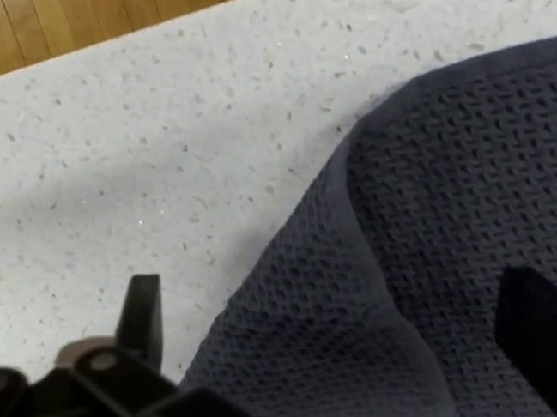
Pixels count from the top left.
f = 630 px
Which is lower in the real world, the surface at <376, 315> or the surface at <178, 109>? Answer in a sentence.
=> It's the surface at <178, 109>.
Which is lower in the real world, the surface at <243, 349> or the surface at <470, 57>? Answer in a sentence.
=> It's the surface at <470, 57>.
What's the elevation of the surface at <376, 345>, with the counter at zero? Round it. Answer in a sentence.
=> It's 2 cm up.
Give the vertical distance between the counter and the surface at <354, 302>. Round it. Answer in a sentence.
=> Its height is 3 cm.
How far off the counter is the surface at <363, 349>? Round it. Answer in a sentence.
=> Its height is 2 cm.
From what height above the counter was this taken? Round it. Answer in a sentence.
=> The camera is at 21 cm.
